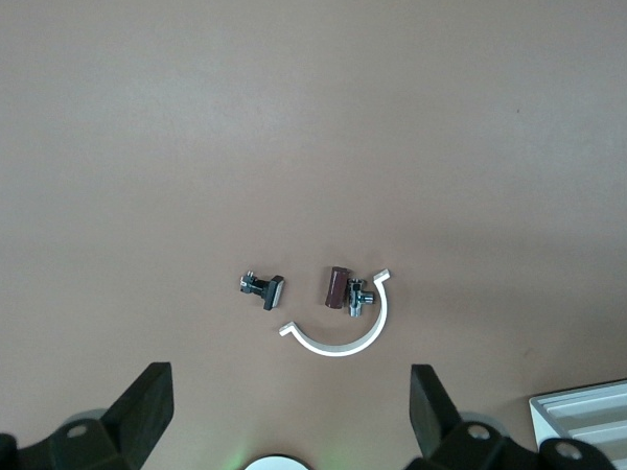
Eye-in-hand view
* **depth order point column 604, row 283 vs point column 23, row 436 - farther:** point column 23, row 436
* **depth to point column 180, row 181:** 0.635 m
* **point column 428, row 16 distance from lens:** 0.571 m
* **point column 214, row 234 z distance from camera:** 0.647 m
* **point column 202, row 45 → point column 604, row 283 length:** 0.717 m
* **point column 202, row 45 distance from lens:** 0.596 m
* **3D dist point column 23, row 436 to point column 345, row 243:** 0.679 m
